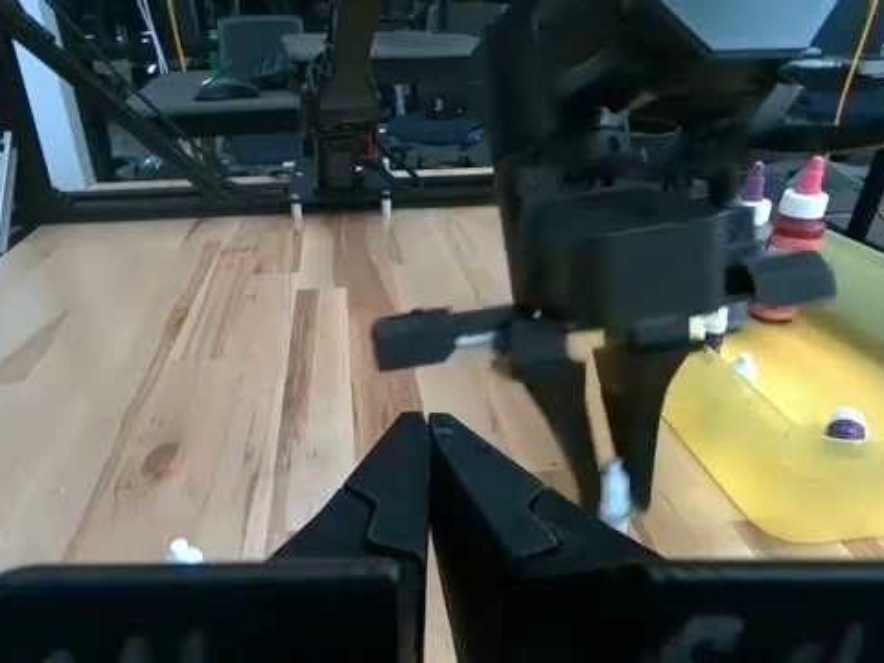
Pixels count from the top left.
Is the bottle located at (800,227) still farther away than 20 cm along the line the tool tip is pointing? yes
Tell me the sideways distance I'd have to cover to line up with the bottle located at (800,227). right by 29.2 cm
